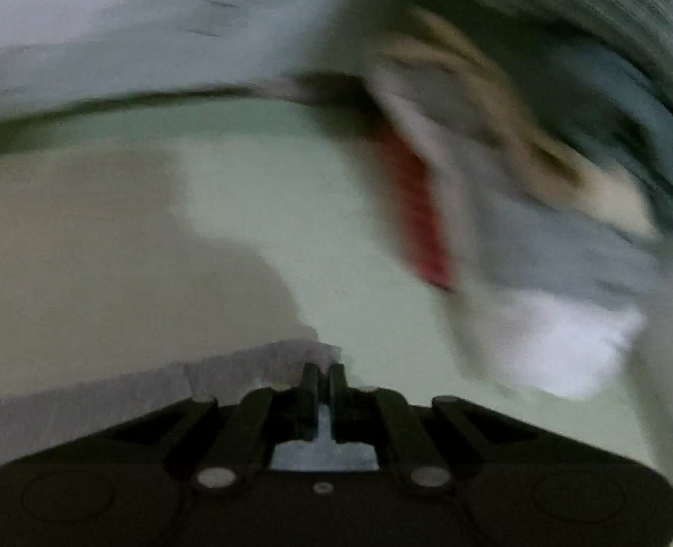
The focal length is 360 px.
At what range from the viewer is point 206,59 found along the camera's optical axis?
22.2cm

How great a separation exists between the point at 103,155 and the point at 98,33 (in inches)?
3.71

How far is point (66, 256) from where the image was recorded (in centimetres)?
16.3

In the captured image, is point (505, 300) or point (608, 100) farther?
point (505, 300)

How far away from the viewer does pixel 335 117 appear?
0.37 m

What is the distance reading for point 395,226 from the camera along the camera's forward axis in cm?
27.6

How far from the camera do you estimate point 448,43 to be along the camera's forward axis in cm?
25.4

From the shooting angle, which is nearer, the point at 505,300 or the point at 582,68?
the point at 582,68

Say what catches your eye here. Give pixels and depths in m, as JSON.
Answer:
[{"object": "mat", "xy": [270, 212], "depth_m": 0.239}, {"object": "grey garment", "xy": [123, 398], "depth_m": 0.132}]

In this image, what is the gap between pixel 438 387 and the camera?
193 mm

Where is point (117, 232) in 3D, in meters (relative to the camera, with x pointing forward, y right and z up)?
(0.186, -0.128, 0.025)

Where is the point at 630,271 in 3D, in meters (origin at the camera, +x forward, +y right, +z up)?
(0.208, 0.220, 0.003)

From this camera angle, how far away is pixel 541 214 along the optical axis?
18.3 cm

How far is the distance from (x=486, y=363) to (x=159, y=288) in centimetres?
19.8

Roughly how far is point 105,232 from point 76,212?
30mm

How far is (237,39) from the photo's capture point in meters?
0.22

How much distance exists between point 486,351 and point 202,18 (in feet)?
0.96

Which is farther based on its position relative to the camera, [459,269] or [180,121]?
[180,121]
